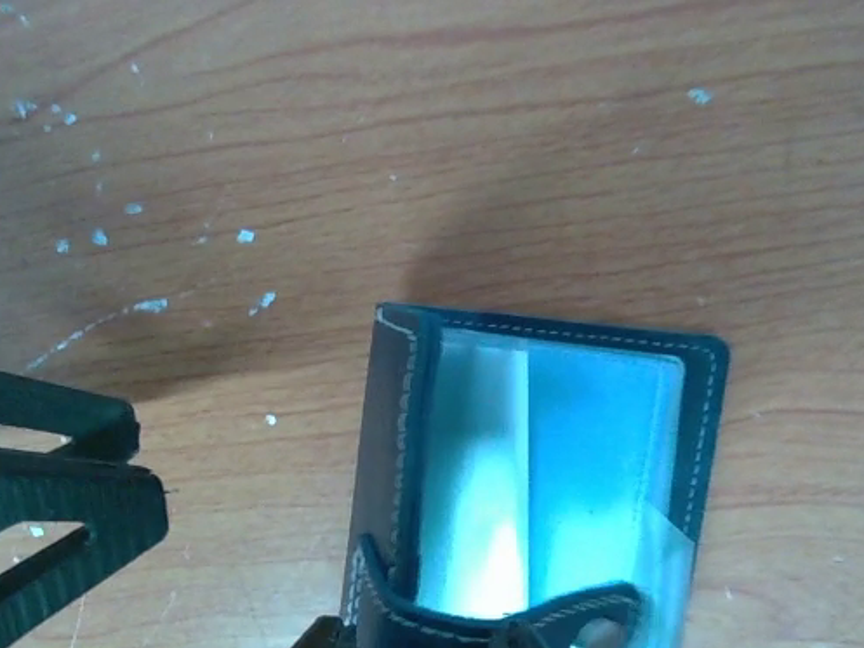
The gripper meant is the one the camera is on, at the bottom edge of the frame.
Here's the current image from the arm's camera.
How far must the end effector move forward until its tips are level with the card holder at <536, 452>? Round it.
about 8 cm
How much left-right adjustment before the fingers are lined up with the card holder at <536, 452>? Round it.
right 3 cm
